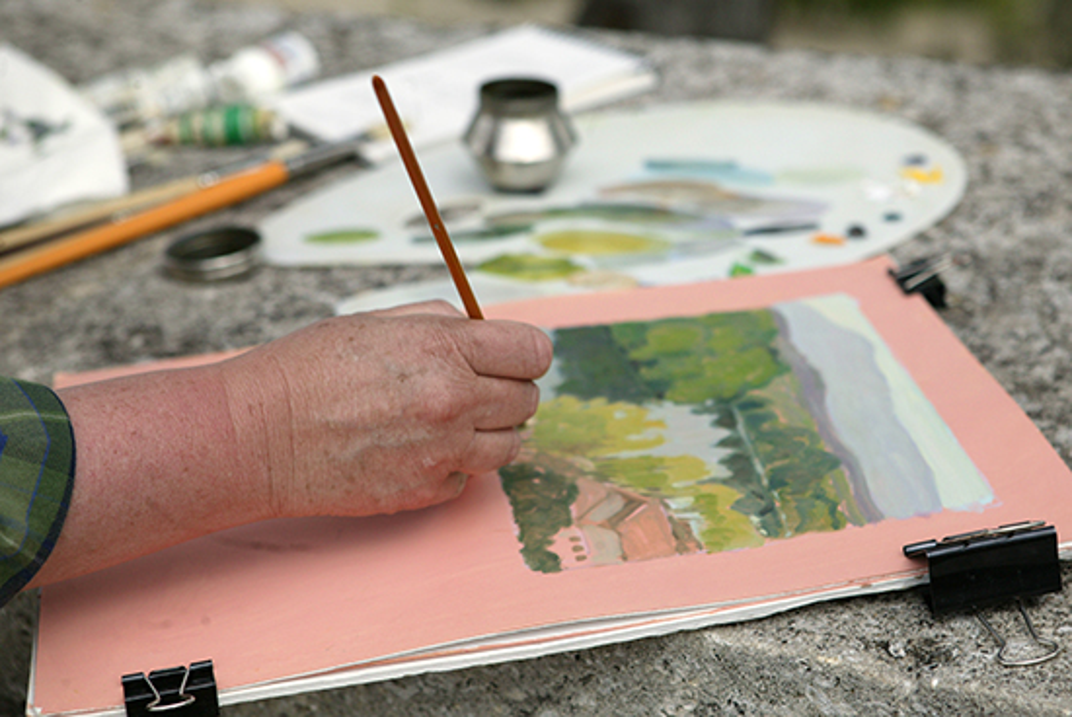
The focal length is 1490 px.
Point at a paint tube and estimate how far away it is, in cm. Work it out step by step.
Location: (203, 80)
Opposite edges: (94, 104), (318, 57)
Span in pixels = sqrt((318 - 94)**2 + (104 - 57)**2) = 229 px
Actual span ~ 13.9 cm
Depth = focal length * actual span / span in pixels = 1490 * 13.9 / 229 = 90.4 cm
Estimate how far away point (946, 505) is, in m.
0.55
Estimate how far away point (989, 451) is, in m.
0.57
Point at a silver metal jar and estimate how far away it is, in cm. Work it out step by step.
Location: (519, 135)
Opposite edges: (513, 78), (525, 189)
Span in pixels = sqrt((525 - 513)**2 + (189 - 78)**2) = 112 px
Actual span ~ 5.7 cm
Depth = focal length * actual span / span in pixels = 1490 * 5.7 / 112 = 75.8 cm
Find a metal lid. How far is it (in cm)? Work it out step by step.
Location: (213, 254)
Opposite edges: (164, 264), (258, 246)
Span in pixels = sqrt((258 - 164)**2 + (264 - 246)**2) = 96 px
Actual span ~ 4.7 cm
Depth = focal length * actual span / span in pixels = 1490 * 4.7 / 96 = 72.9 cm
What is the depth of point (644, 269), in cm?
70.4
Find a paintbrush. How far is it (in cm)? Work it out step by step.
Location: (425, 199)
Opposite edges: (375, 75), (476, 318)
Span in pixels = sqrt((476 - 375)**2 + (318 - 75)**2) = 263 px
Actual span ~ 9.7 cm
Depth = focal length * actual span / span in pixels = 1490 * 9.7 / 263 = 55.0 cm
